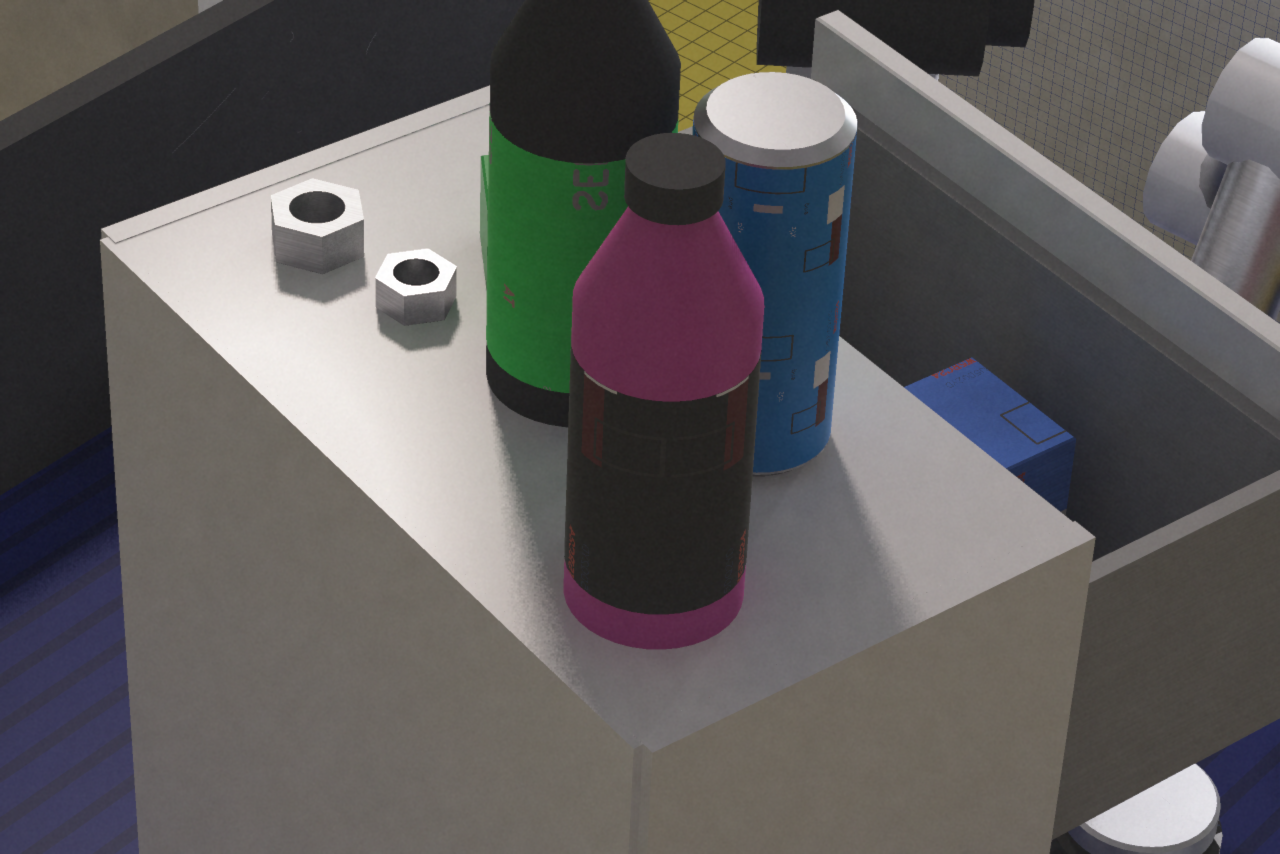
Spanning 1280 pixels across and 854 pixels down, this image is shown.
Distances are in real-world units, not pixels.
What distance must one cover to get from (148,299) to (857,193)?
32.7 cm

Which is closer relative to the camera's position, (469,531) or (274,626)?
(469,531)

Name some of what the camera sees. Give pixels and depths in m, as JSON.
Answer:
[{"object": "nut", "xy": [416, 287], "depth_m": 1.337}]

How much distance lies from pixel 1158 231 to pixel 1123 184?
0.128ft

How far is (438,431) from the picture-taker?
1295mm

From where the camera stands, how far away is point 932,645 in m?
1.24

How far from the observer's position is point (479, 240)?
1.38 m

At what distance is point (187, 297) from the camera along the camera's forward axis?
4.429ft

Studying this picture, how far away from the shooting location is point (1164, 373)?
141.8 centimetres

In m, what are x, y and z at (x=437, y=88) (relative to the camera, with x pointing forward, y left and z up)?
(2.209, 0.119, 0.198)

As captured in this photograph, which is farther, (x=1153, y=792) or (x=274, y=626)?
(x=1153, y=792)

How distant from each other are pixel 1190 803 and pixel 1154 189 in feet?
1.02

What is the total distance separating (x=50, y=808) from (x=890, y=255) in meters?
0.57

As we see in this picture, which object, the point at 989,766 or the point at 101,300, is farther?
the point at 101,300

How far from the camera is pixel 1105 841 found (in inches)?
67.87

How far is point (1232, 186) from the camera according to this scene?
176.3 centimetres

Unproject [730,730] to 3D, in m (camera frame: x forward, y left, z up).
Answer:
(1.192, -0.029, -0.096)

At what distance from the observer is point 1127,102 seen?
2476 millimetres
